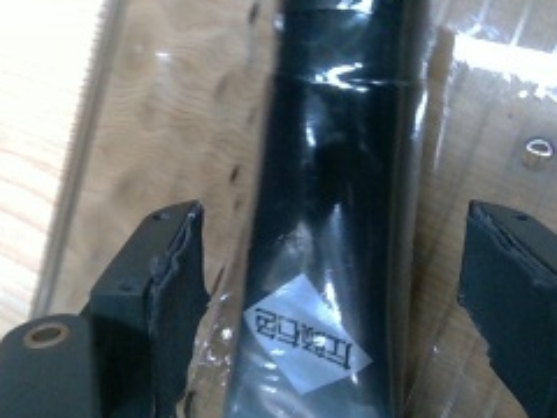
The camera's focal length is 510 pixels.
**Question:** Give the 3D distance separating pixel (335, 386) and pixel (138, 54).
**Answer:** around 13.2 centimeters

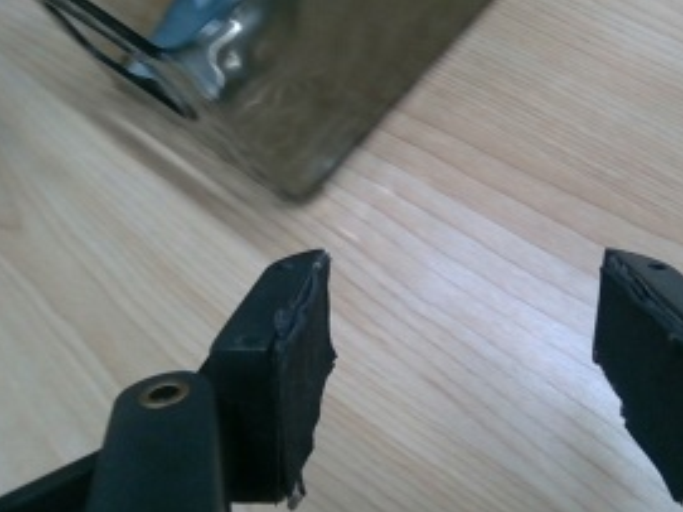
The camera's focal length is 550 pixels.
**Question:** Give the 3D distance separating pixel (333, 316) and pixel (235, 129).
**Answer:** around 6.7 centimeters

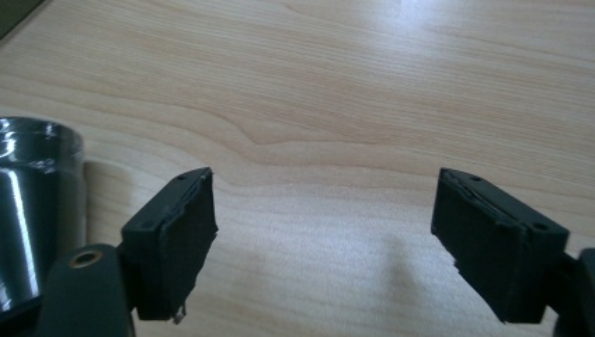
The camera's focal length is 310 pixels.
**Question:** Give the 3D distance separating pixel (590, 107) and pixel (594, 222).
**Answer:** around 6.5 centimeters

